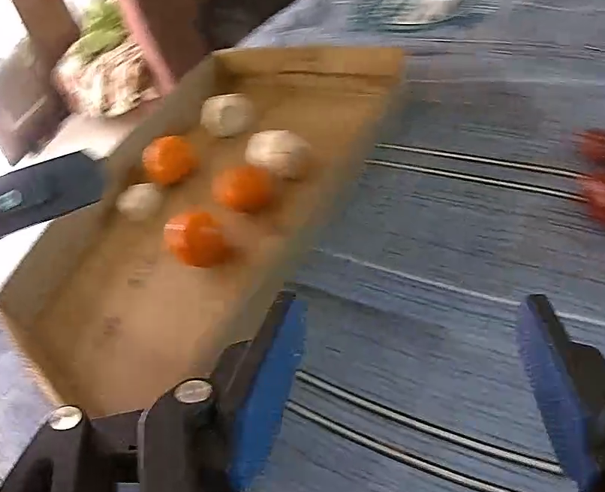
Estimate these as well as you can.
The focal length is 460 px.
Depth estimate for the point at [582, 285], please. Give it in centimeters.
18.1 cm

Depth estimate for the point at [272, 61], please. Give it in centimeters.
36.9 cm

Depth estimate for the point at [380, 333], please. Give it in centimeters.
21.1 cm

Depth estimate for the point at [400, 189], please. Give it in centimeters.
26.1 cm

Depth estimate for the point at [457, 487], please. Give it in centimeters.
15.4 cm

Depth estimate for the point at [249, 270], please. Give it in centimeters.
26.1 cm

